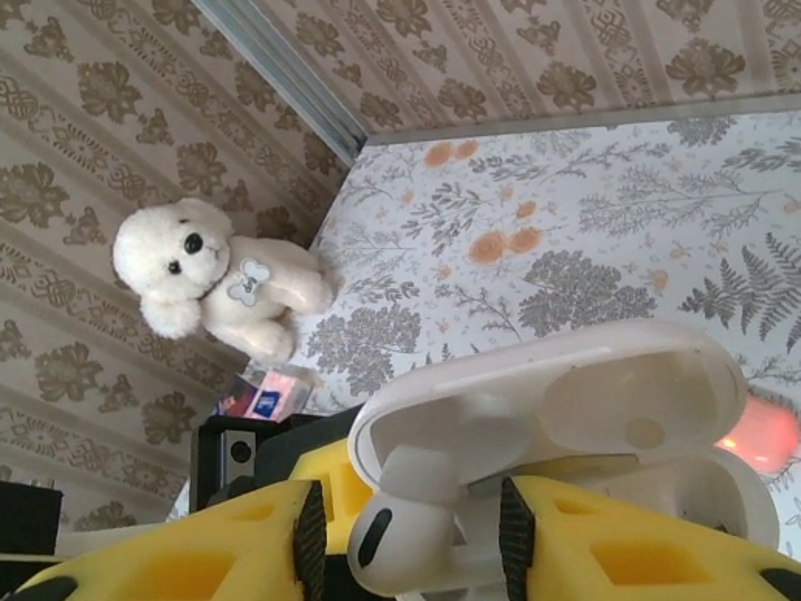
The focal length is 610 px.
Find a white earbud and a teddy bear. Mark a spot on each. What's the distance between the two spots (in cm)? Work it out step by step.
White earbud: pixel (403, 550), depth ≈ 9.6 cm
Teddy bear: pixel (195, 274), depth ≈ 62.7 cm
Offset in the image plane ≈ 22.2 cm
Depth offset = 62.7 - 9.6 = 53.1 cm
Total distance = sqrt(offset in the image plane^2 + depth offset^2) = sqrt(22.2^2 + 53.1^2) = 57.6 cm
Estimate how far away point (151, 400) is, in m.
0.727
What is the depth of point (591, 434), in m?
0.095
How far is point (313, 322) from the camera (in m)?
0.714
